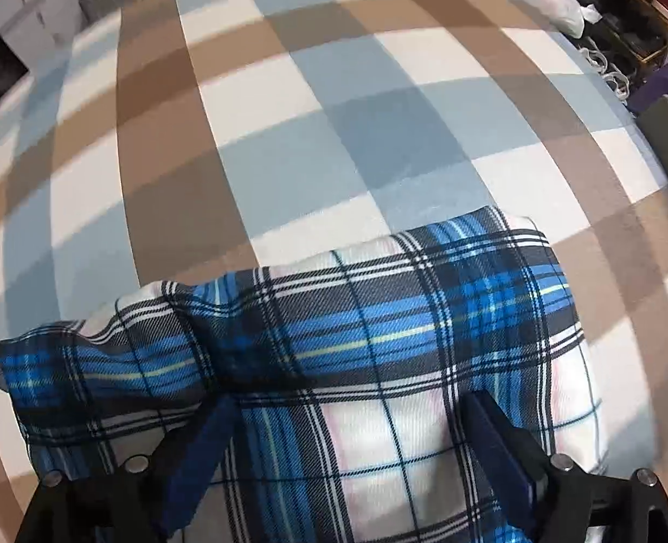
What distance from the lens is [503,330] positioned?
0.361ft

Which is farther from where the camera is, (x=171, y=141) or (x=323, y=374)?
(x=171, y=141)

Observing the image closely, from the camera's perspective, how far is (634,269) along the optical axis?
141mm

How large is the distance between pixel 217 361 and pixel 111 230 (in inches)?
4.05

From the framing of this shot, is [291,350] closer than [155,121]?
Yes

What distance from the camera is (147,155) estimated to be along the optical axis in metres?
0.160

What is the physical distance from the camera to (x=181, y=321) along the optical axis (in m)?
0.109

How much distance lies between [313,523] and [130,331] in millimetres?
96

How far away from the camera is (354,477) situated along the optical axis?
0.097 meters

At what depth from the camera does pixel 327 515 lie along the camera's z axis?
9.3 cm

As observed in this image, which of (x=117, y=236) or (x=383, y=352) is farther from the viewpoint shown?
(x=117, y=236)

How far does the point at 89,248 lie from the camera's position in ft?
0.480

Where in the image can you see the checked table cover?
(252, 127)

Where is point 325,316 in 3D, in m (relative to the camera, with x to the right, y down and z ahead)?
(-0.003, 0.014, 0.107)

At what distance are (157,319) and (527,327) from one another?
0.449ft

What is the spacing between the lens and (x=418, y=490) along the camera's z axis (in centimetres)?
9.6

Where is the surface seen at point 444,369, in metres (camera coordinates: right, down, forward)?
(0.038, 0.033, 0.107)

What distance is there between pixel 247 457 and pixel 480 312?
0.319 feet
